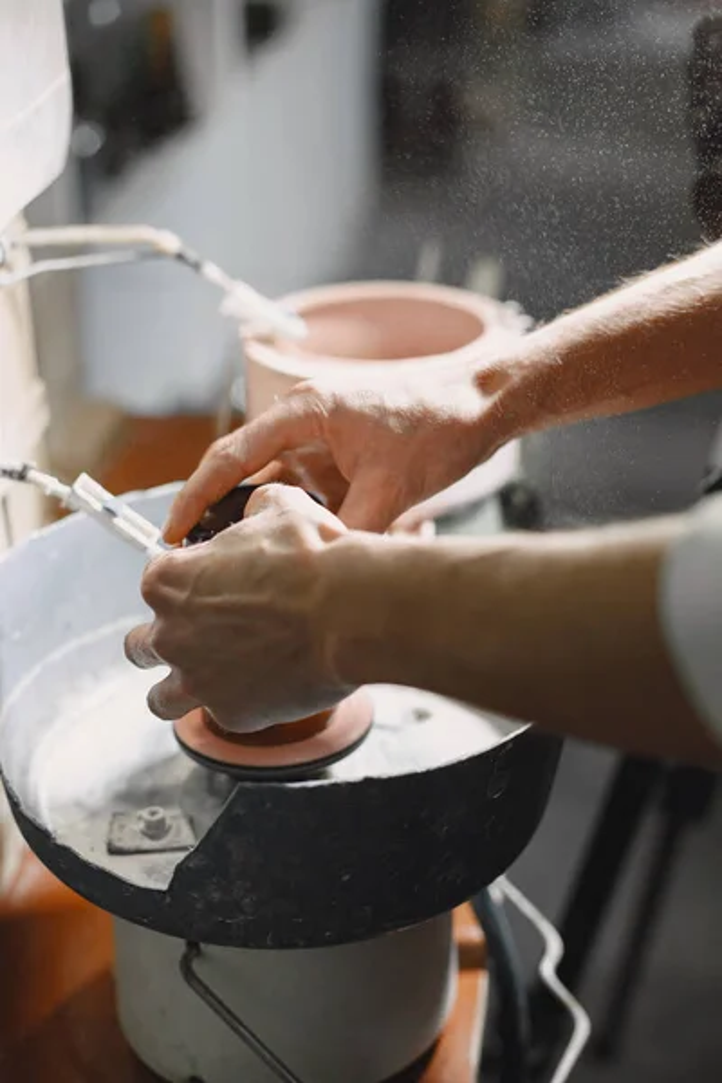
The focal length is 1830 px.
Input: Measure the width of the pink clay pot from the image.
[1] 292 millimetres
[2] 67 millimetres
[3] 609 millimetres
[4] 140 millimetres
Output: 4
